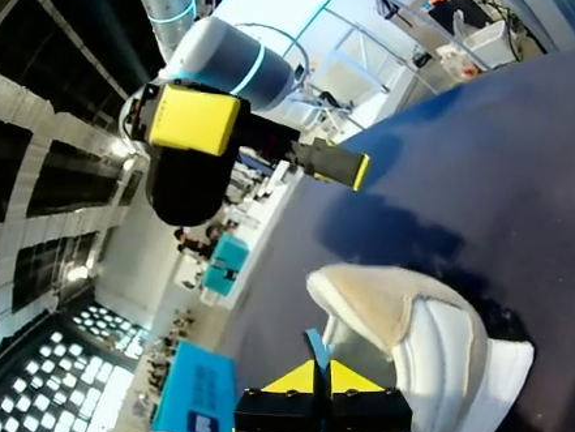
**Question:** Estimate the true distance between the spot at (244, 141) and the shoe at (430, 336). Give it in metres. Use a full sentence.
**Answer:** The vector from the spot at (244, 141) to the shoe at (430, 336) has a length of 0.18 m.

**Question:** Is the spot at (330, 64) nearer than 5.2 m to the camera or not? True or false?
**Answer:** True.

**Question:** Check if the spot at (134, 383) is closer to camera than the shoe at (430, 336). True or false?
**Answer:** False.

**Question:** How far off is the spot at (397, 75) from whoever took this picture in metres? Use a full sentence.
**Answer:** From the lens, the spot at (397, 75) is about 2.71 m away.

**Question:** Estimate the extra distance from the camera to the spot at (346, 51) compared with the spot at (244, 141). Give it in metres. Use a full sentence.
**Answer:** The range offset of the spot at (346, 51) beyond the spot at (244, 141) is 2.62 m.

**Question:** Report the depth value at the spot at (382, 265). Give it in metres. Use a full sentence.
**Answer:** As far as I can tell, the spot at (382, 265) is 0.27 m from the camera.

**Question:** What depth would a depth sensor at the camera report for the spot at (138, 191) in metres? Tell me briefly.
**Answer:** The camera depth at the spot at (138, 191) is 6.04 m.

